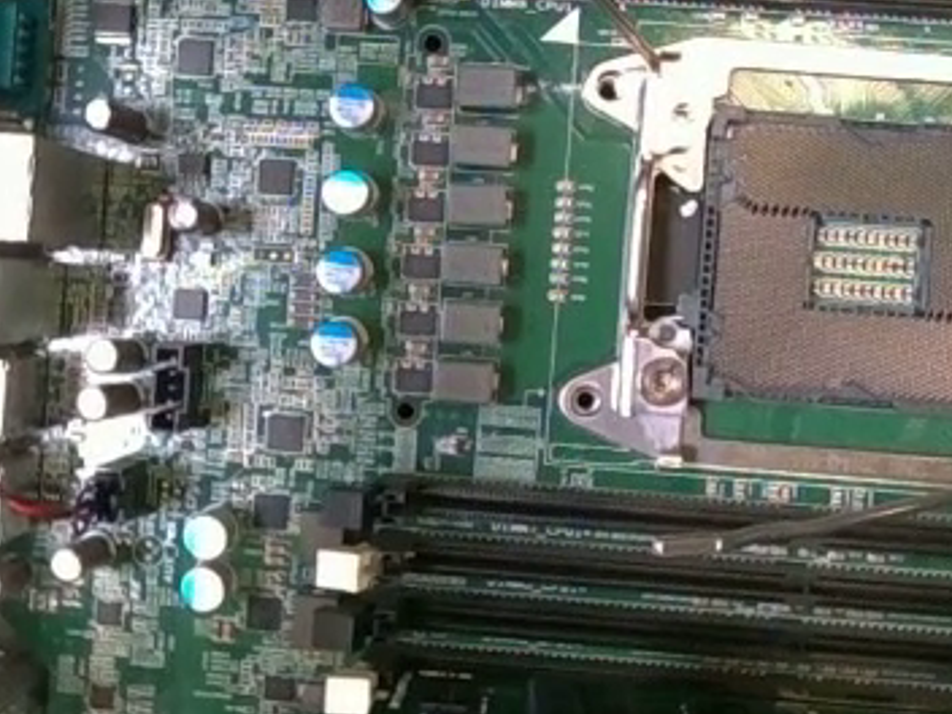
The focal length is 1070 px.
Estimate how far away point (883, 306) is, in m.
0.19
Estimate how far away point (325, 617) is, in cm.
17.6
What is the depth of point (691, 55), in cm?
18.9
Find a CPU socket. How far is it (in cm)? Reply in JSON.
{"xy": [945, 260], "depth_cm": 18.7}
